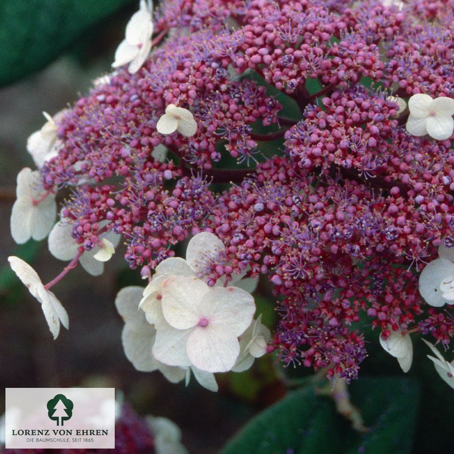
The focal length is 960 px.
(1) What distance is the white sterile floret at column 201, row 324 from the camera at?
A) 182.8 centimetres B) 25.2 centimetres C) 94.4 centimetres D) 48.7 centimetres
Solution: B
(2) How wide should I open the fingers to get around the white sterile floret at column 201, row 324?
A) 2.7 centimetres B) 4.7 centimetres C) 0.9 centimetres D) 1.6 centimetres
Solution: A
